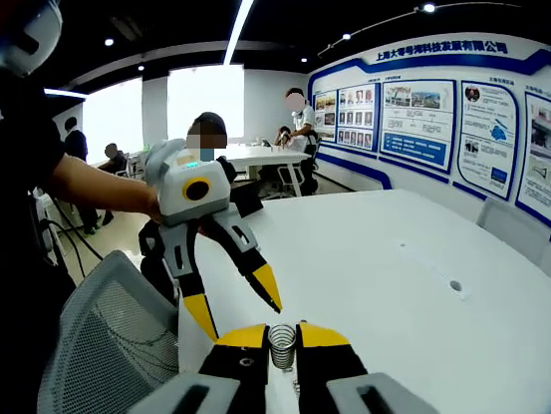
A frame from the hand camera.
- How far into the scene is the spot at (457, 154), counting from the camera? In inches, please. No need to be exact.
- 59 inches
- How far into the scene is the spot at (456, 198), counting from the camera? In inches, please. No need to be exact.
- 62 inches
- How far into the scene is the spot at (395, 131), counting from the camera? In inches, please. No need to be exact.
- 91 inches
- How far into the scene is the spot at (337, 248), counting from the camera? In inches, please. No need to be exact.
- 21 inches
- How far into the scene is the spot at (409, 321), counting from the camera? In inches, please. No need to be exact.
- 11 inches
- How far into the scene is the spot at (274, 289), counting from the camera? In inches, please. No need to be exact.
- 8 inches
